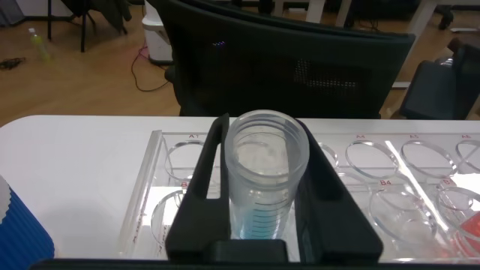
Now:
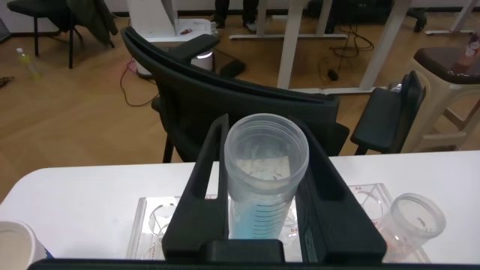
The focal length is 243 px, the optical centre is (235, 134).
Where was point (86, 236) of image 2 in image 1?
[79, 190]
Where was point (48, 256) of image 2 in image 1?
[15, 195]
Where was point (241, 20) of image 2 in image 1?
[257, 11]
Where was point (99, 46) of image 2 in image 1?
[112, 32]
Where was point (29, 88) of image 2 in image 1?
[40, 69]
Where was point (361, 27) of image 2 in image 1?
[382, 22]
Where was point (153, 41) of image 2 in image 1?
hidden
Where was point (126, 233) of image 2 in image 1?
[130, 189]
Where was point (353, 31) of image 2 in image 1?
[374, 26]
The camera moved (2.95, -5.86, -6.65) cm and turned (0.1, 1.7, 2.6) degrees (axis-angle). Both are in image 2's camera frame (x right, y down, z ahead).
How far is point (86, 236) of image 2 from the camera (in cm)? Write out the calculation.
Same point in image 1: (79, 190)
Lens distortion: small
Corrected for the turn = (79, 190) rotated by (-0.1, -1.7, -2.6) degrees = (71, 199)
Disparity in y = 199 - 236 = -37 px
Pixels from centre = 199 - 134 = 65 px
Depth = (focal length × move down - pixels from centre × move ahead) / disparity = (243 × (-5.86) - 65 × (-6.65)) / (-37) = (-1423.98 - (-432.25)) / (-37) = -991.73 / (-37) = 26.8 cm
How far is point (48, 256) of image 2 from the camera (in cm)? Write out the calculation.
Same point in image 1: (15, 195)
Lens distortion: small
Corrected for the turn = (15, 195) rotated by (-0.1, -1.7, -2.6) degrees = (5, 208)
Disparity in y = 208 - 256 = -48 px
Pixels from centre = 208 - 134 = 74 px
Depth = (focal length × move down - pixels from centre × move ahead) / disparity = (243 × (-5.86) - 74 × (-6.65)) / (-48) = (-1423.98 - (-492.1)) / (-48) = -931.88 / (-48) = 19.4 cm
